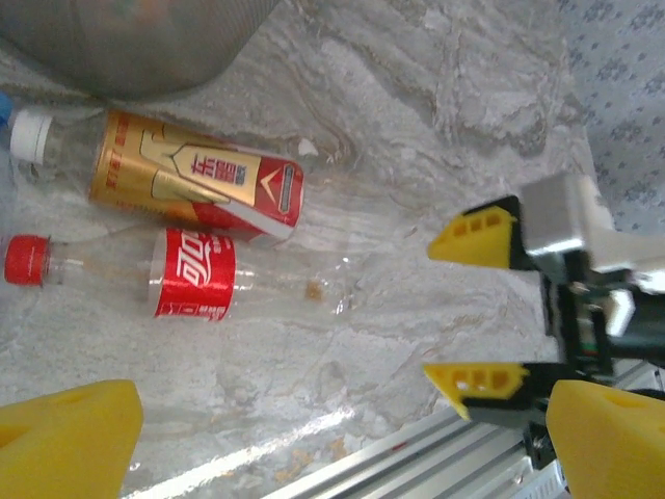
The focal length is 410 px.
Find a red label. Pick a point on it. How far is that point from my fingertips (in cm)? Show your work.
Where the fingertips would meet: at (343, 403), depth ≈ 9.3 cm
Red label: at (192, 274), depth ≈ 25.9 cm
Forward = object depth − fingertip depth = 25.9 − 9.3 = 16.6 cm
Right of the fingertips ≈ -9.3 cm
Down from the fingertips ≈ -1.9 cm
Straight-line distance = √(forward² + right² + down²) = √(16.6² + (-9.3)² + (-1.9)²) = 19.1 cm
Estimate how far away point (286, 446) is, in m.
0.341
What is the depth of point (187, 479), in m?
0.297
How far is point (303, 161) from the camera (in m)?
0.390
